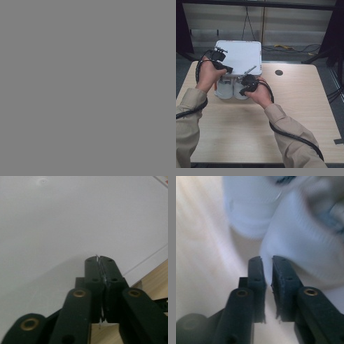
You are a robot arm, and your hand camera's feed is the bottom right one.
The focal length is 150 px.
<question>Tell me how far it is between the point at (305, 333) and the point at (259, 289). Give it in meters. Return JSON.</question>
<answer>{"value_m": 0.029}</answer>
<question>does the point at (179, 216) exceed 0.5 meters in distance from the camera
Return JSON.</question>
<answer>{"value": false}</answer>
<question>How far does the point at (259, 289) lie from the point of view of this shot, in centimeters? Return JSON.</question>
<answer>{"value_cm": 7.9}</answer>
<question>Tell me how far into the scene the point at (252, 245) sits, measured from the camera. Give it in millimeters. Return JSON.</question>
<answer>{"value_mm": 211}</answer>
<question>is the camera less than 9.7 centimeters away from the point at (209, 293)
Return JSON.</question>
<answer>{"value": false}</answer>
